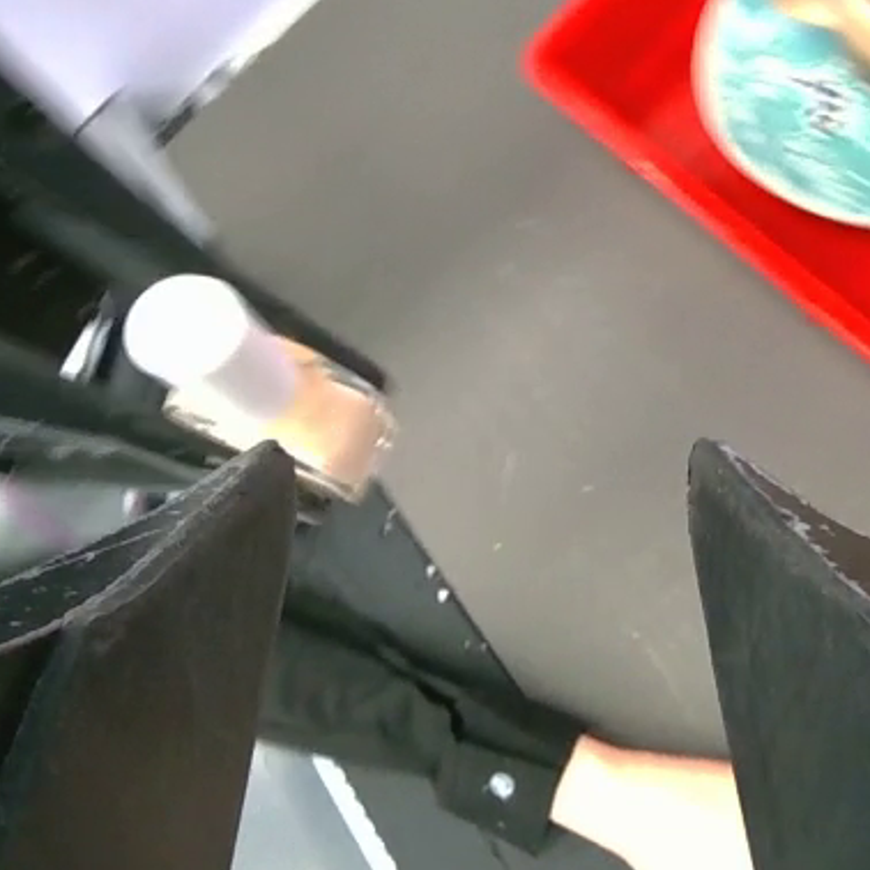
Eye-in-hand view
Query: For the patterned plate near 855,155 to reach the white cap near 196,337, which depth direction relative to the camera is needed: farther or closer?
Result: closer
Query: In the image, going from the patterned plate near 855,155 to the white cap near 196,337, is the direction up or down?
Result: down
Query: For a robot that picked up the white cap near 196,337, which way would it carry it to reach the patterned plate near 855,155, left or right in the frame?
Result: right
